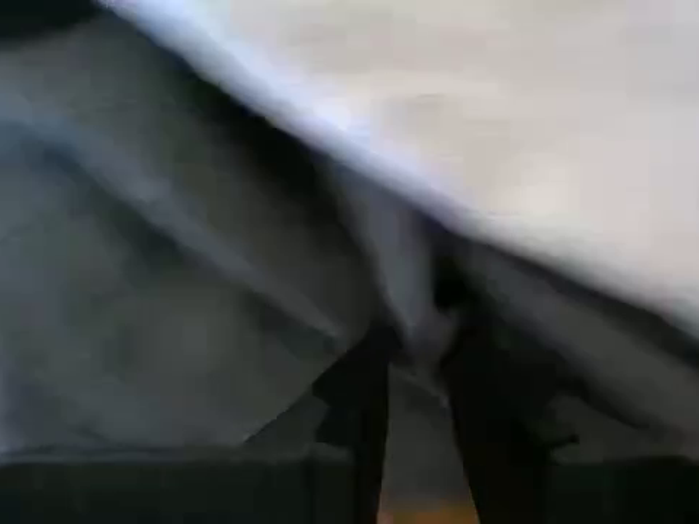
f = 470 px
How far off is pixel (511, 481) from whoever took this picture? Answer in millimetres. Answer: 65 millimetres
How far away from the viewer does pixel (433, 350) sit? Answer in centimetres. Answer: 10.7 centimetres
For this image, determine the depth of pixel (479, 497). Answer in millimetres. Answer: 80 millimetres
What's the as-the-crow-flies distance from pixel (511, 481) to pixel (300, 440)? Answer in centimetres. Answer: 3.1 centimetres
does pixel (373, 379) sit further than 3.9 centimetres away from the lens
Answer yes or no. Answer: yes
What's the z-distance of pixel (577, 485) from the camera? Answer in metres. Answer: 0.048 metres
